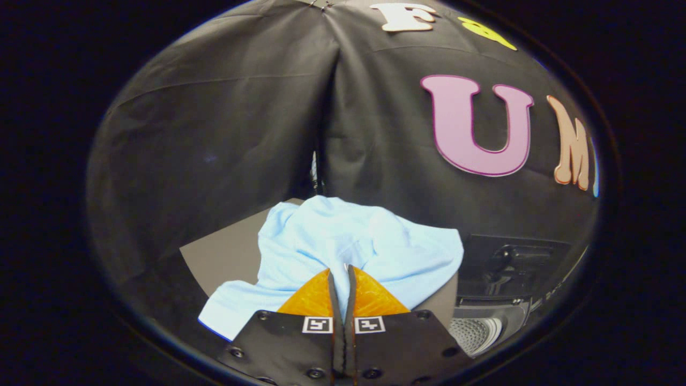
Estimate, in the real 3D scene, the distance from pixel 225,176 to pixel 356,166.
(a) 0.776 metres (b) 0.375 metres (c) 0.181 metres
b
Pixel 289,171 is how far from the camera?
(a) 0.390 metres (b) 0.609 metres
a
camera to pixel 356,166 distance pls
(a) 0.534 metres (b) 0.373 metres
a
